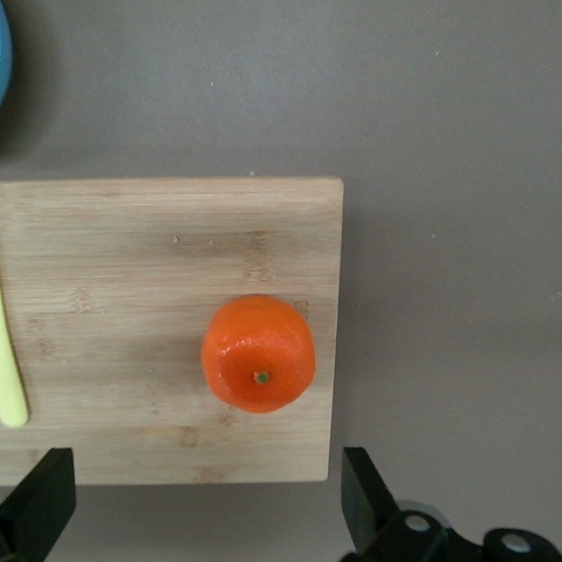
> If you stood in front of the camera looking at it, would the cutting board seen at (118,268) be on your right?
yes
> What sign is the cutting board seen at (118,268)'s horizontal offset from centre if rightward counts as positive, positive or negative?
negative
